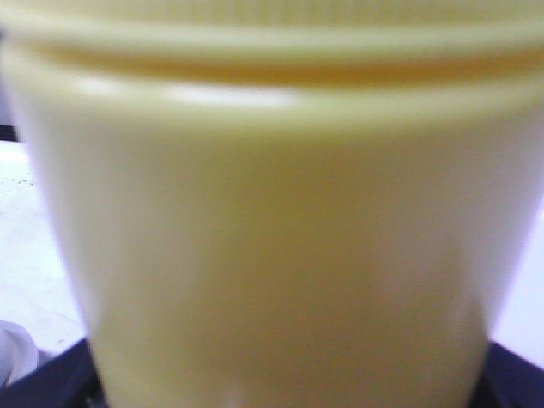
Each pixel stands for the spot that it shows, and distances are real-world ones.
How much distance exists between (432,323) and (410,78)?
5.9cm

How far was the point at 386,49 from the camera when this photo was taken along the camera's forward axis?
0.347 feet

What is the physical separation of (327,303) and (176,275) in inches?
0.88

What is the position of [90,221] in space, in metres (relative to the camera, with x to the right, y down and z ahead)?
(-0.060, 0.006, 0.141)

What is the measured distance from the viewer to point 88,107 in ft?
0.279

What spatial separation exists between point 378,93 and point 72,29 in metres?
0.074

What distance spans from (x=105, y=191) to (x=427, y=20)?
0.311 feet

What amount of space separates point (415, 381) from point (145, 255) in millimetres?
47

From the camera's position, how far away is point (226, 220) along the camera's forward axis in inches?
2.45

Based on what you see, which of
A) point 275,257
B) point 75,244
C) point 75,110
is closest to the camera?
point 275,257

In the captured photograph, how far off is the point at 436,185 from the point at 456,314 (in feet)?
0.077

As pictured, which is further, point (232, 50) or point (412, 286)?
point (232, 50)

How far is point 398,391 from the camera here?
6.6 cm

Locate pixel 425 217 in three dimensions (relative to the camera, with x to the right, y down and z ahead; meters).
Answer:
(0.027, 0.002, 0.074)

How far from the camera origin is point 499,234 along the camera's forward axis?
99 millimetres

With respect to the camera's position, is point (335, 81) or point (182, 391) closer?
point (182, 391)

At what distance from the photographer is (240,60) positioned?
91mm

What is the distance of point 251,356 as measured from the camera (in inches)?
2.28

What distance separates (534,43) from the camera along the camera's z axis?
12.9cm

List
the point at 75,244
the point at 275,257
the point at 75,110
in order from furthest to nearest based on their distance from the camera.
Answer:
the point at 75,244, the point at 75,110, the point at 275,257

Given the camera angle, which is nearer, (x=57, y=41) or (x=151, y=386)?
(x=151, y=386)

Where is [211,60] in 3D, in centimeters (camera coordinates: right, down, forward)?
(-1.3, -3.1, 9.1)

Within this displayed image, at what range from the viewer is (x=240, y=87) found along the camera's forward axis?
83mm
